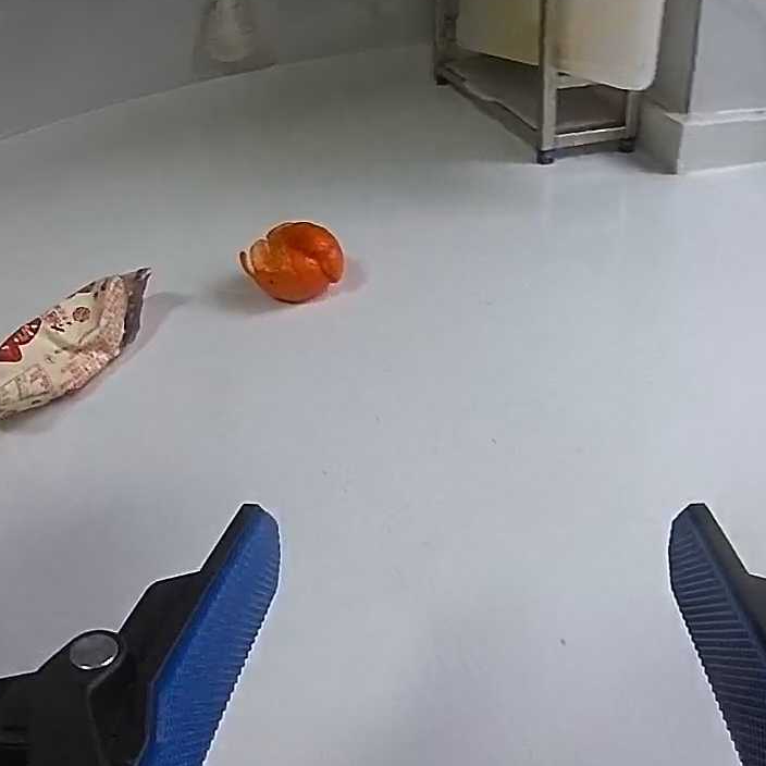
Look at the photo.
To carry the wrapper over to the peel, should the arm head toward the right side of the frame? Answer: Yes.
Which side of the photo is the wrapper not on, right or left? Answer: Right.
